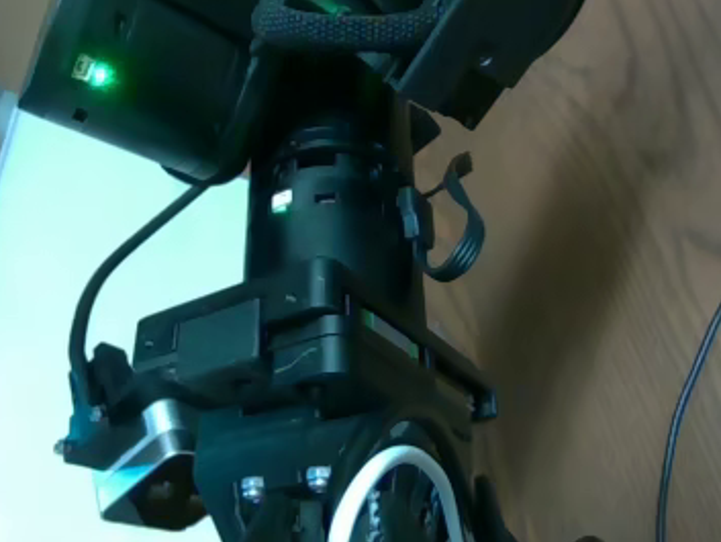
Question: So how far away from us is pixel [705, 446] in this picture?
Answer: 38.5cm

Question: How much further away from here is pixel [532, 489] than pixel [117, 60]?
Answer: 29.5cm

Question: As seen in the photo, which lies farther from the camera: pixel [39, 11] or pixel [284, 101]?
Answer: Pixel [39, 11]

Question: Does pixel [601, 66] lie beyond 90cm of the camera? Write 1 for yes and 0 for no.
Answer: 0

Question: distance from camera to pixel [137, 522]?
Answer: 22.1cm

